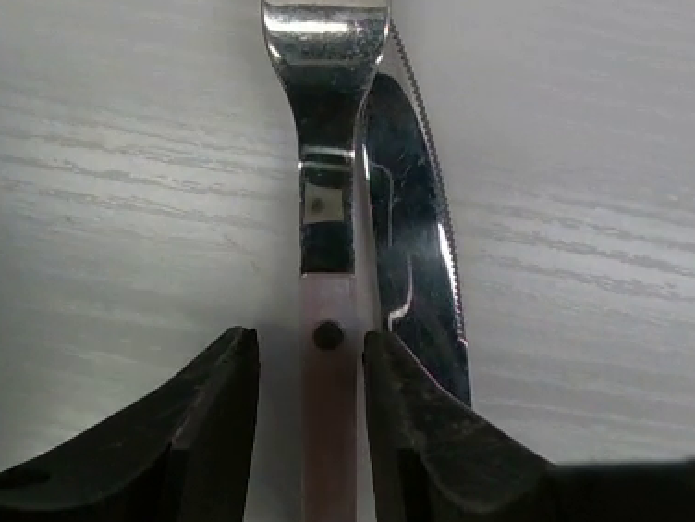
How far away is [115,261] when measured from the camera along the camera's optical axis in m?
0.150

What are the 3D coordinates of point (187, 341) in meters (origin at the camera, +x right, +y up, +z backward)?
(-0.034, -0.017, -0.151)

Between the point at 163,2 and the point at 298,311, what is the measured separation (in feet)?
0.226

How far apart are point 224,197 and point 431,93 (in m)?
0.048

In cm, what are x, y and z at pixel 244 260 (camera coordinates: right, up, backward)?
(-2.1, 0.0, -15.0)

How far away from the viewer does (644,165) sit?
15.2cm

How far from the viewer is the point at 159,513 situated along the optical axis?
0.233 feet

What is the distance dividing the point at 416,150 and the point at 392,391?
2.13 inches

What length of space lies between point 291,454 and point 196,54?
8.5cm

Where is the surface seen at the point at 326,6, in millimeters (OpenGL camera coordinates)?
(-4, 46, -131)

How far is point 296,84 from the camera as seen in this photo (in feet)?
0.429

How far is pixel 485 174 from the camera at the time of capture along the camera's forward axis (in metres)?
0.151

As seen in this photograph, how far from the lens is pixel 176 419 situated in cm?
9.4

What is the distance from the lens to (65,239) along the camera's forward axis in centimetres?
14.9

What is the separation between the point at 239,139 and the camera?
149 millimetres

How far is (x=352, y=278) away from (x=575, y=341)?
0.052m

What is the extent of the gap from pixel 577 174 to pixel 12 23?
0.121 m

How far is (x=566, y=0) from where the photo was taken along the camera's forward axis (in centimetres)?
14.9
